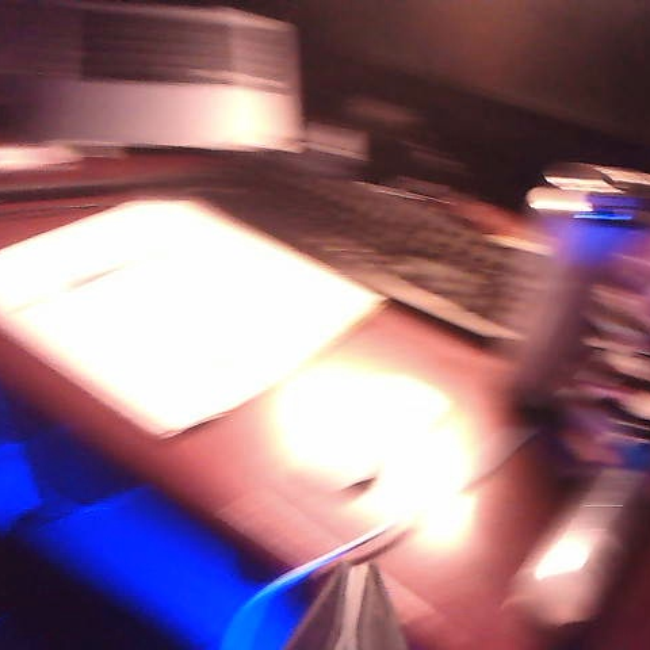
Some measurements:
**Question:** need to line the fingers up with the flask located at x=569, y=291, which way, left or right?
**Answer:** Right.

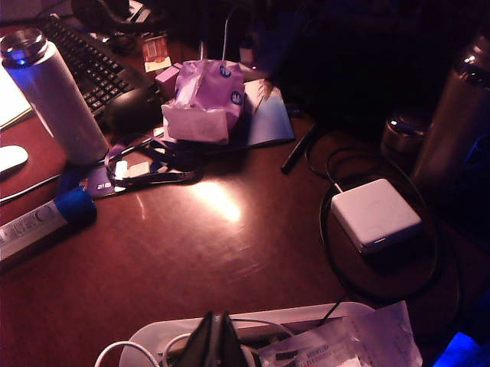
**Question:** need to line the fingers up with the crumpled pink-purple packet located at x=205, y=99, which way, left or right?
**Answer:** Left.

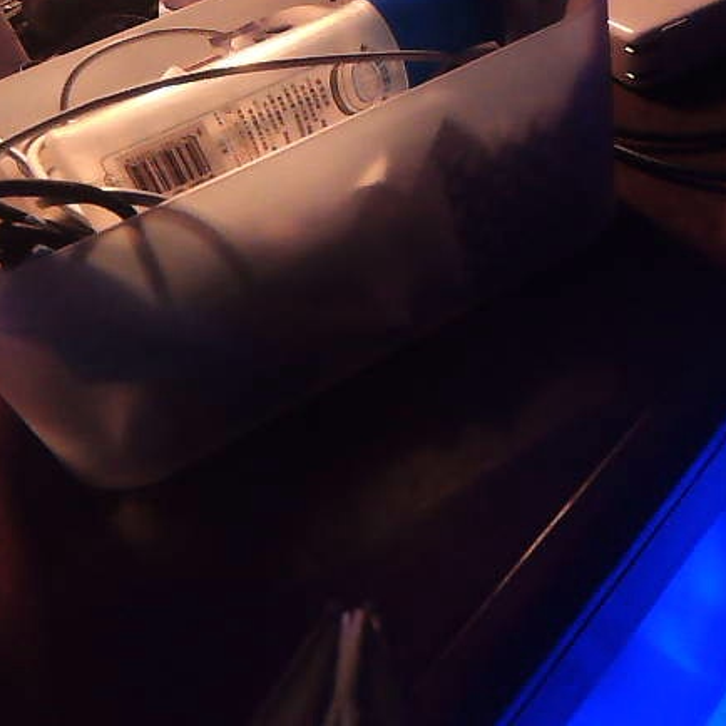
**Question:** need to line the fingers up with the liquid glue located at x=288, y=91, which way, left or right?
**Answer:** Left.

